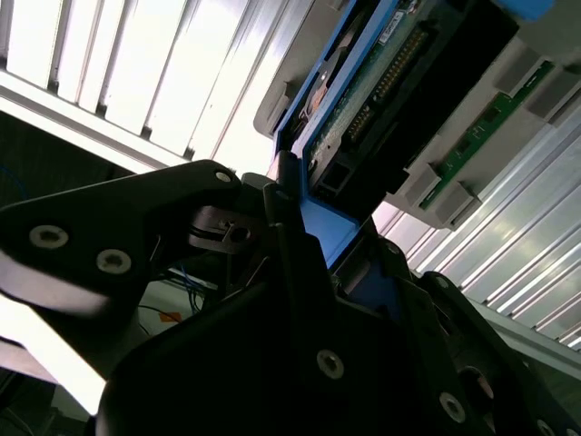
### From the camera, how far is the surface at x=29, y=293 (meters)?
0.065 meters

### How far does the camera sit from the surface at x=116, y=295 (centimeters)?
6.5 centimeters

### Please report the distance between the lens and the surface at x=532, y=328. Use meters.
0.426 meters

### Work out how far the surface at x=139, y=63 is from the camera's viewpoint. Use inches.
11.1 inches

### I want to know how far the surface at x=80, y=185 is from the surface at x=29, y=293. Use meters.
1.388 meters

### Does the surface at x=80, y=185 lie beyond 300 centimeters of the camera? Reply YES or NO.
NO

